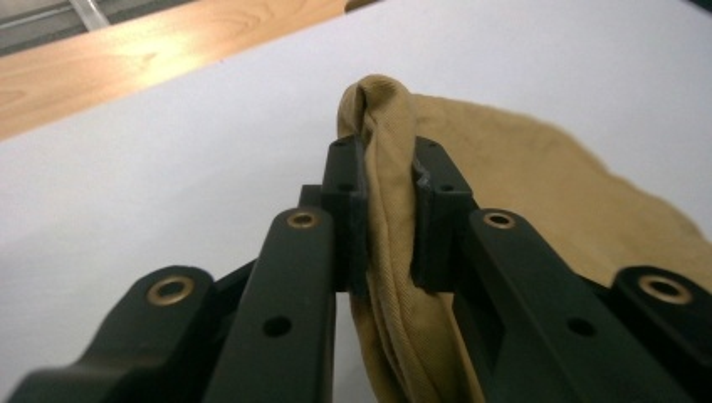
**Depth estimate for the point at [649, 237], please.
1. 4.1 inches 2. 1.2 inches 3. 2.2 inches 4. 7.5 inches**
4

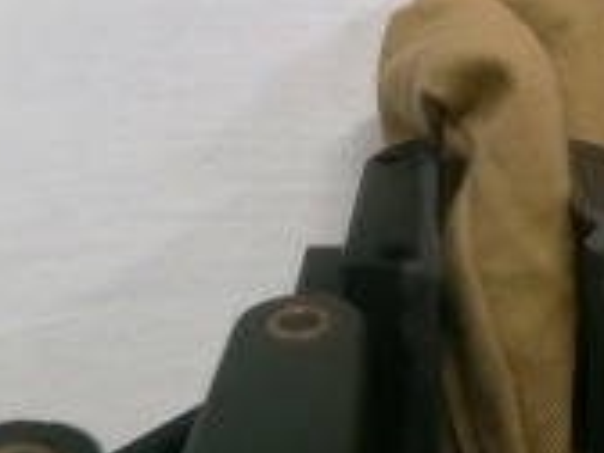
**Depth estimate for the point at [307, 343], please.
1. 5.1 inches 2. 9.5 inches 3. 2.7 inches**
3

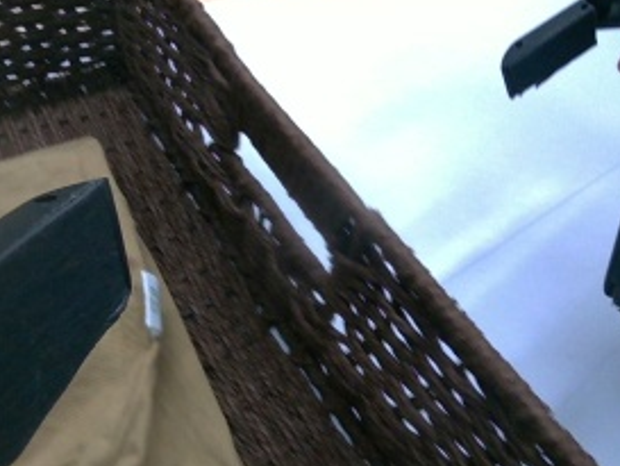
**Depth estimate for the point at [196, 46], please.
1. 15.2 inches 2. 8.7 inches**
2

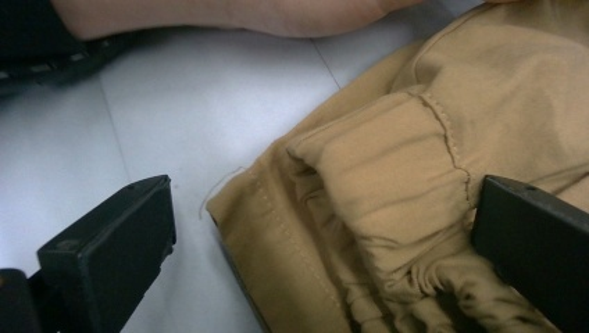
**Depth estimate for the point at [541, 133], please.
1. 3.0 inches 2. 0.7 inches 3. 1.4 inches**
1

